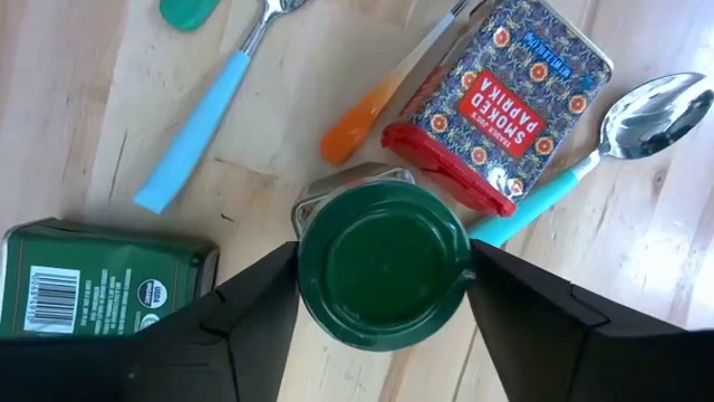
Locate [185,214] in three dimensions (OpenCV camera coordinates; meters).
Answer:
(-0.088, 0.008, 0.187)

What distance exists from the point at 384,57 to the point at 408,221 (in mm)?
128

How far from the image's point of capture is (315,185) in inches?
7.17

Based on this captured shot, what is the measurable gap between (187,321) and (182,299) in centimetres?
11.5

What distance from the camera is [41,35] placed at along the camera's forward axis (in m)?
0.171

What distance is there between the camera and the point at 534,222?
0.208m

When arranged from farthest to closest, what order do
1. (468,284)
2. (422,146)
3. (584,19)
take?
(584,19) → (422,146) → (468,284)

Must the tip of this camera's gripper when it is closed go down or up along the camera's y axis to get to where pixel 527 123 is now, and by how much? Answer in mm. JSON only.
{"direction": "up", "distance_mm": 51}

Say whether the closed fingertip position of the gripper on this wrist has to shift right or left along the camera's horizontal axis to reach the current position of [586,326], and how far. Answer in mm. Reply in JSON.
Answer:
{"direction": "right", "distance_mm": 30}

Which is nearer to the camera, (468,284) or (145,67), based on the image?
(468,284)

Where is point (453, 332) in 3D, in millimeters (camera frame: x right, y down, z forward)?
(57, 77, 211)

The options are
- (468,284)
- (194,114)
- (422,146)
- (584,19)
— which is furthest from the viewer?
(584,19)

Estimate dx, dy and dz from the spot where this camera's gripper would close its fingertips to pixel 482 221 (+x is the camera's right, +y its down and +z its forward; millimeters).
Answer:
(58, -6, 89)

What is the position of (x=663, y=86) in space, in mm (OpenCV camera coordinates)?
(164, -60, 193)

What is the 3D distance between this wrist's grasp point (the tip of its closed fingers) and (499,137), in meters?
0.082

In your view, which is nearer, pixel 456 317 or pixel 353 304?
pixel 353 304

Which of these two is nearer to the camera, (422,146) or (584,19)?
(422,146)

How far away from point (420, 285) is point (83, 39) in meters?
0.195

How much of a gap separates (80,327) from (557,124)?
0.228 metres

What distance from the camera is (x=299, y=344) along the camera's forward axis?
0.662 ft

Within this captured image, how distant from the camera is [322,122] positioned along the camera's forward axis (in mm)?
190

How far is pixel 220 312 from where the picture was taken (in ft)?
0.214

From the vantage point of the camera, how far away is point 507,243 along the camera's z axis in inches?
8.21

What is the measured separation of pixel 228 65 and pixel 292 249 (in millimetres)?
120

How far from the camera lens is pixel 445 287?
92 millimetres

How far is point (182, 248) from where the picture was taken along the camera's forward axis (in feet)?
0.546

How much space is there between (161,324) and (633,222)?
0.251 metres
